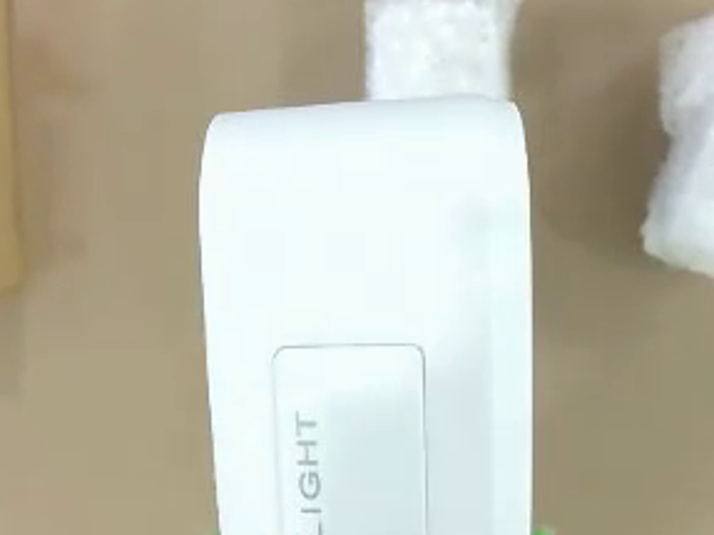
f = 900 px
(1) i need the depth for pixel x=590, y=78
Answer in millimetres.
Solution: 543 mm.
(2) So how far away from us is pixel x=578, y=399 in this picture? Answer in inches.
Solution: It's 22.4 in away.
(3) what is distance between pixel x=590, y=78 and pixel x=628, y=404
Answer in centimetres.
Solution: Looks like 21.0 cm.
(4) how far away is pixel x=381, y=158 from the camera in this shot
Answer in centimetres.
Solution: 11.4 cm.
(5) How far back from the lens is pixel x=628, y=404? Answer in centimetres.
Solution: 56.6 cm from the camera.
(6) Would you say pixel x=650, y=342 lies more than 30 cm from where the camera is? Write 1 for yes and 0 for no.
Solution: 1
